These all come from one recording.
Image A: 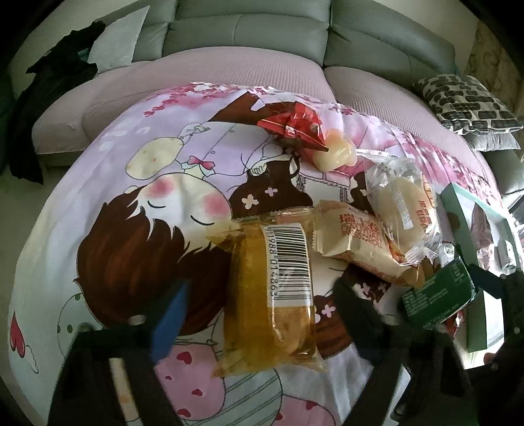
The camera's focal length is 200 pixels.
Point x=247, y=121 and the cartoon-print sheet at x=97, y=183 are 19 cm apart.
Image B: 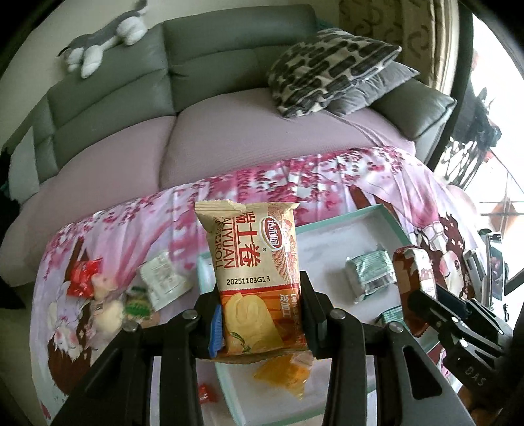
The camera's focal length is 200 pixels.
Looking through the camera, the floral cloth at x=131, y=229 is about 32 cm away.
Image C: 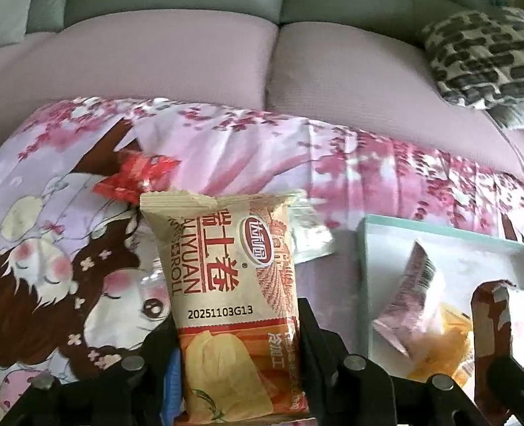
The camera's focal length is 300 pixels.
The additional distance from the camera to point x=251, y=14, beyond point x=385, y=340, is 55 cm.
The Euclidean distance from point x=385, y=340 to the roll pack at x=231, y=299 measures 22 cm.
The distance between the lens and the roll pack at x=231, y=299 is 10 cm.
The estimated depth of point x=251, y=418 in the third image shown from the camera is 8 cm.
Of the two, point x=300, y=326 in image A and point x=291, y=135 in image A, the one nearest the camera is point x=300, y=326 in image A.
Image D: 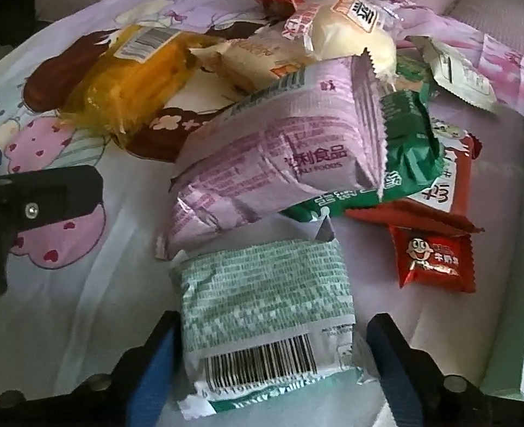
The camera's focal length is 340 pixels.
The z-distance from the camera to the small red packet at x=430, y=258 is 12 cm.
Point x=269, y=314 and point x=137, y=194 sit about 10 cm from each other.
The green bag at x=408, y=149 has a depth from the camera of 11 cm.
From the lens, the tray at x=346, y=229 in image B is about 29 cm away.
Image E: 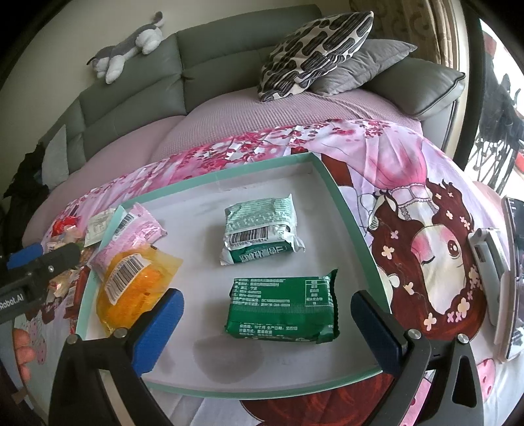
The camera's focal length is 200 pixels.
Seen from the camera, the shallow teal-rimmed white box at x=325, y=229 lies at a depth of 19 cm.
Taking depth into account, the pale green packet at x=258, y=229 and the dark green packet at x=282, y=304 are 7 cm apart.
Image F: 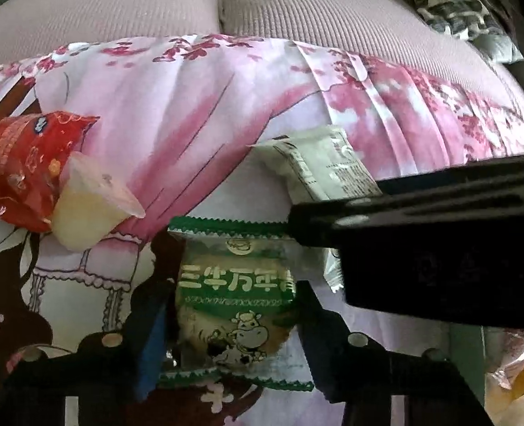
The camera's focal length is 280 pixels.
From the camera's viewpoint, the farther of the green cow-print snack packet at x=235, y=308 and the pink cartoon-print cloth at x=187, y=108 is the pink cartoon-print cloth.
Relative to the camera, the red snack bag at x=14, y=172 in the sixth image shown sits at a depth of 8 cm.
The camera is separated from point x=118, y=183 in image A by 16 cm.
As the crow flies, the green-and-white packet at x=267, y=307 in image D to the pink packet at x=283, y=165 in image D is 5 cm.
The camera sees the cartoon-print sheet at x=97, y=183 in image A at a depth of 16 cm.
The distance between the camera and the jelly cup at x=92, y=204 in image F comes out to 10 cm.
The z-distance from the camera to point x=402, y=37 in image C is 76 cm.
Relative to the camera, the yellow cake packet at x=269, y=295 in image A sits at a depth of 9 cm.
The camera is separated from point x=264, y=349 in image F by 10 cm.
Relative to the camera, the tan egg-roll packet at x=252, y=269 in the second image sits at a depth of 10 cm.
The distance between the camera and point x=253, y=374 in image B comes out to 18 cm.
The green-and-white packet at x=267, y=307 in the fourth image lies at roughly 11 cm from the camera.
